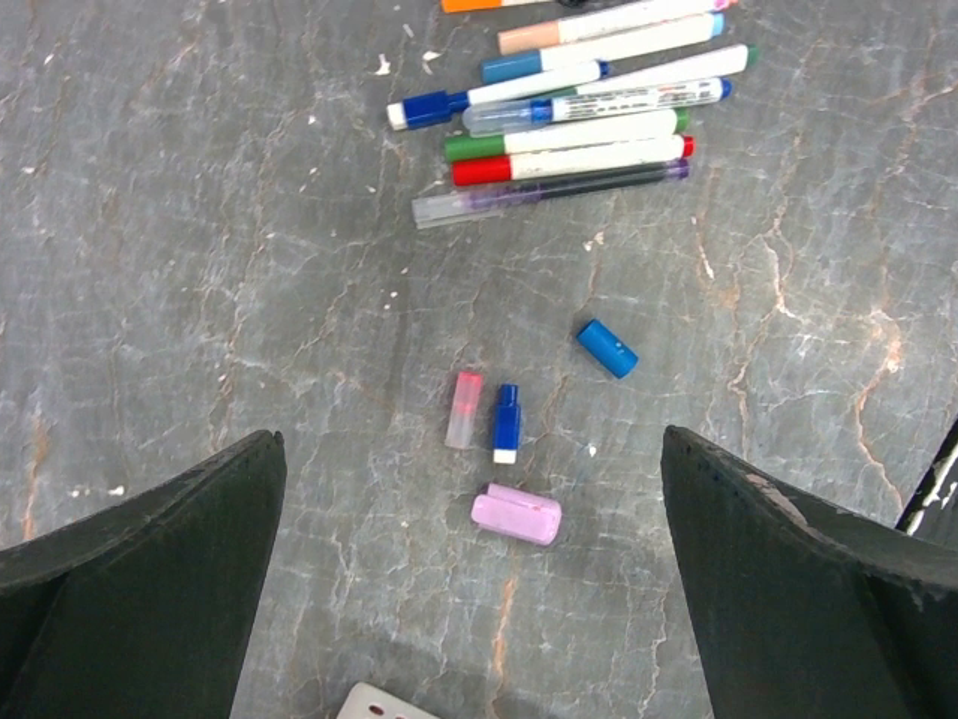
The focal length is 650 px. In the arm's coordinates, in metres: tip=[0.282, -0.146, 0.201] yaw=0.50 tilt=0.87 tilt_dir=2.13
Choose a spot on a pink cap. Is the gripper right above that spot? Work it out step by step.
Pink cap: pixel (518, 516)
Where the gripper would land: (500, 390)
Offset right in the image ≈ 0.009 m
Offset up in the image ≈ -0.063 m
Image right, in the arm's axes = (cos(yaw), sin(yaw)) = (cos(0.50), sin(0.50)) = (0.878, 0.479)
Image up, in the arm's axes = (-sin(yaw), cos(yaw)) = (-0.479, 0.878)
Move = offset right × image right + offset up × image up = 0.009 × (0.878, 0.479) + (-0.063) × (-0.479, 0.878) = (0.038, -0.051) m
Goal = tip + move = (0.282, -0.146) + (0.038, -0.051) = (0.320, -0.197) m
Distance to move = √(0.038² + (-0.051)²) = 0.064 m
Lined up (within 0.02 m)? 0.064 ≥ 0.02, so no
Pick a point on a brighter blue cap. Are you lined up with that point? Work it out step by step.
Brighter blue cap: pixel (514, 66)
Where the gripper would land: (500, 390)
Offset right in the image ≈ 0.009 m
Offset up in the image ≈ 0.161 m
Image right, in the arm's axes = (cos(yaw), sin(yaw)) = (cos(0.50), sin(0.50)) = (0.878, 0.479)
Image up, in the arm's axes = (-sin(yaw), cos(yaw)) = (-0.479, 0.878)
Move = offset right × image right + offset up × image up = 0.009 × (0.878, 0.479) + 0.161 × (-0.479, 0.878) = (-0.069, 0.146) m
Goal = tip + move = (0.282, -0.146) + (-0.069, 0.146) = (0.213, 0.000) m
Distance to move = √((-0.069)² + 0.146²) = 0.161 m
Lined up (within 0.02 m)? 0.161 ≥ 0.02, so no
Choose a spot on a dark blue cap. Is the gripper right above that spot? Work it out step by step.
Dark blue cap: pixel (598, 340)
Where the gripper would land: (500, 390)
Offset right in the image ≈ 0.050 m
Offset up in the image ≈ 0.024 m
Image right, in the arm's axes = (cos(yaw), sin(yaw)) = (cos(0.50), sin(0.50)) = (0.878, 0.479)
Image up, in the arm's axes = (-sin(yaw), cos(yaw)) = (-0.479, 0.878)
Move = offset right × image right + offset up × image up = 0.050 × (0.878, 0.479) + 0.024 × (-0.479, 0.878) = (0.032, 0.045) m
Goal = tip + move = (0.282, -0.146) + (0.032, 0.045) = (0.314, -0.101) m
Distance to move = √(0.032² + 0.045²) = 0.055 m
Lined up (within 0.02 m)? 0.055 ≥ 0.02, so no
